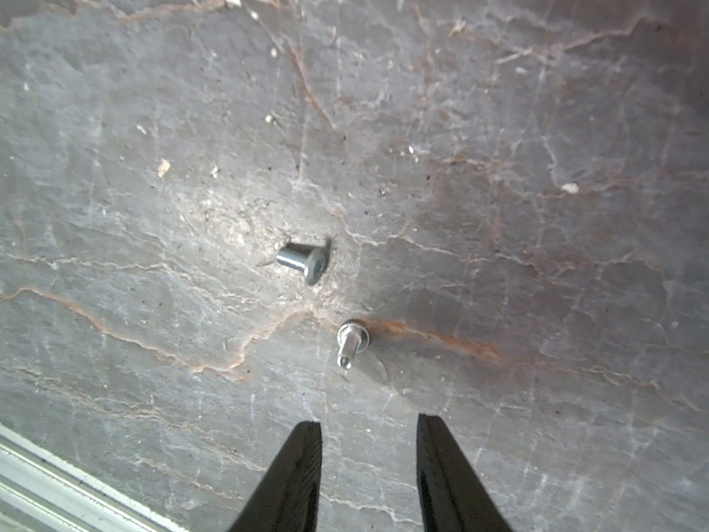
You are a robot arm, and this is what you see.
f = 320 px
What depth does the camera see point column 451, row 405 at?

About 5 in from the camera.

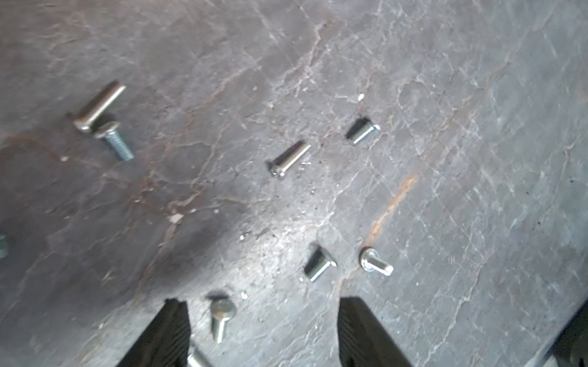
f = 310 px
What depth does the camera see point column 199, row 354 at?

About 5 in from the camera.

